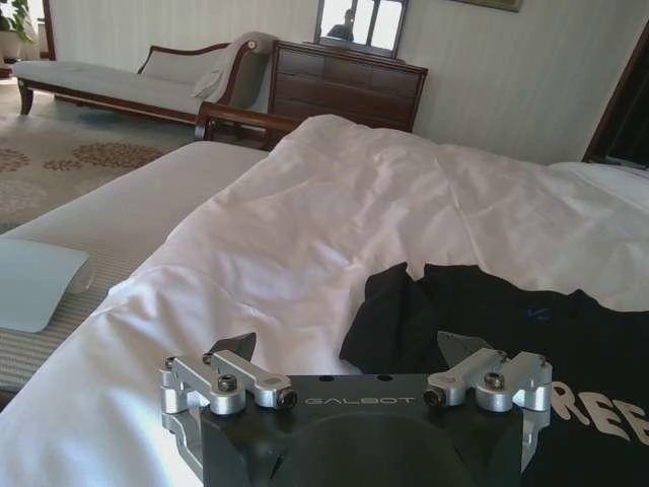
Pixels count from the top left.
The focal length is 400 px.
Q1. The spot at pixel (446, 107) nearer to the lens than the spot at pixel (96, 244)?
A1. Nope

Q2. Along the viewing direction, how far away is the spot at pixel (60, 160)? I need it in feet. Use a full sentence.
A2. The distance between the lens and the spot at pixel (60, 160) is 7.9 ft.

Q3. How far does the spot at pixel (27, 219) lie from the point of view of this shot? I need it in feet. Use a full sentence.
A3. The spot at pixel (27, 219) sits 5.7 ft from the camera.

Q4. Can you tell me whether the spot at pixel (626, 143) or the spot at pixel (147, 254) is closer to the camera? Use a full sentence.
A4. Checking the spot at pixel (626, 143) against the spot at pixel (147, 254), the one with less depth is the spot at pixel (147, 254).

